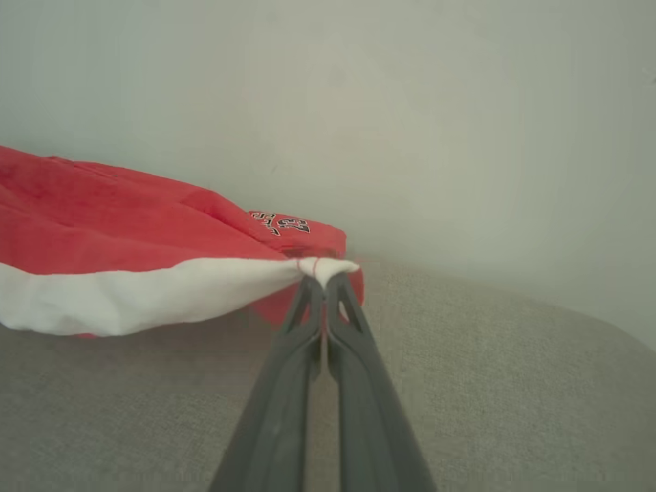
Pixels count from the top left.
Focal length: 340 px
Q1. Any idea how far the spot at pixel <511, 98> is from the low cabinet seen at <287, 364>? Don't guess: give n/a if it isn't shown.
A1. n/a

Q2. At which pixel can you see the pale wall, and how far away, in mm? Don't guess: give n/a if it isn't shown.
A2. <445, 102>, 389 mm

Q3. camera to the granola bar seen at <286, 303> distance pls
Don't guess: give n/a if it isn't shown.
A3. n/a

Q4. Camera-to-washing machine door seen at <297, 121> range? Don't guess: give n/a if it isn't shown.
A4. n/a

